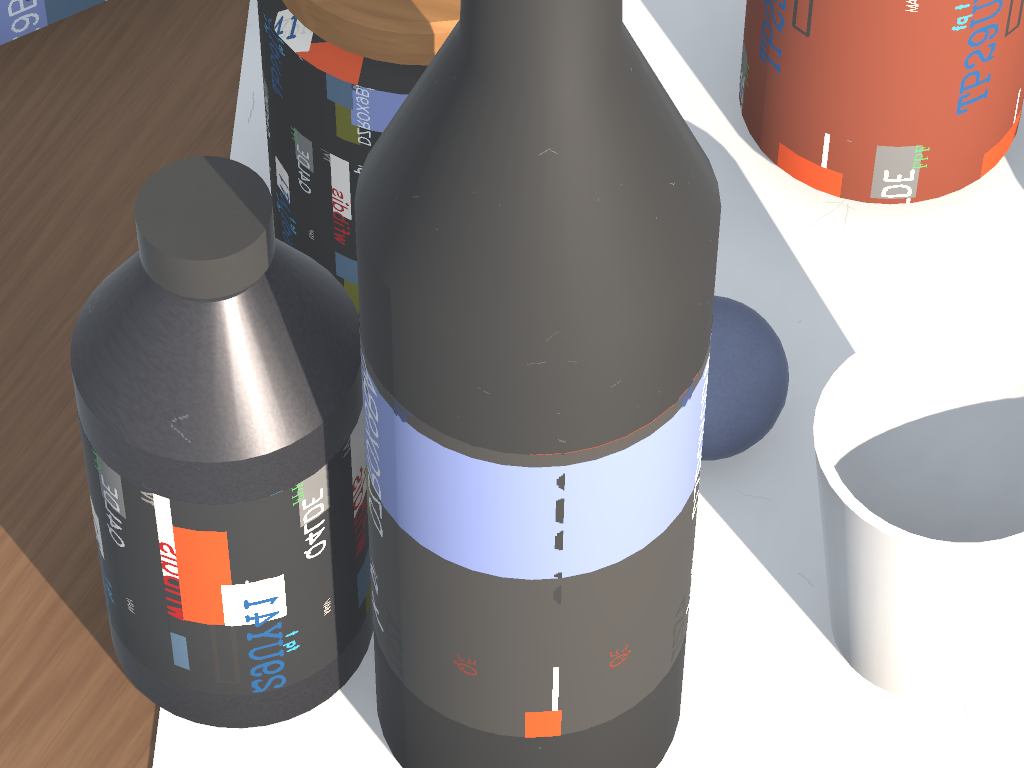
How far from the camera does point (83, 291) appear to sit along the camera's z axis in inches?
37.59

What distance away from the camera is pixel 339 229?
0.910 metres

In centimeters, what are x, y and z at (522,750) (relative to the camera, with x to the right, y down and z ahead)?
(0.2, 8.6, 82.5)

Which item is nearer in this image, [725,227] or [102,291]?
[102,291]

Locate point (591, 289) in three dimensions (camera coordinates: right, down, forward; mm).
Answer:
(16, -19, 700)

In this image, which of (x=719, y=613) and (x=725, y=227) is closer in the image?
(x=719, y=613)

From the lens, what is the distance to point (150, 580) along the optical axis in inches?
32.51

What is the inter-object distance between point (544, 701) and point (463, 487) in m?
0.081

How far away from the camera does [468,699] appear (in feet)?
2.665

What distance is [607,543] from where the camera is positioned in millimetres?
764

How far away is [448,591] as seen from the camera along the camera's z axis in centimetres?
78.1

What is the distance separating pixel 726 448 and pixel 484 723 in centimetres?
11.9

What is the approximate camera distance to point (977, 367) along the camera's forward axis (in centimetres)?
85.2

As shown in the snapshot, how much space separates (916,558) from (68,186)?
11.36 inches

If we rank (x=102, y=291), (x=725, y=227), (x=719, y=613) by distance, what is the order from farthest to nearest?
(x=725, y=227), (x=719, y=613), (x=102, y=291)

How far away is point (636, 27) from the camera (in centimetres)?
101.5

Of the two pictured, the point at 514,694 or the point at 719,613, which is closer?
the point at 514,694

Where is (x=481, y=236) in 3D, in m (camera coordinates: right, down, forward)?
(-0.006, -0.029, 0.695)

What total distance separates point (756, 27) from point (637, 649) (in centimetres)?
21.7

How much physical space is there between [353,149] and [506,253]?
193 mm

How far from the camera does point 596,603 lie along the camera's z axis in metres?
0.781

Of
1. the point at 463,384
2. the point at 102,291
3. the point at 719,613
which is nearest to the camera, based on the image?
the point at 463,384

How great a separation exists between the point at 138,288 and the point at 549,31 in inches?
5.94
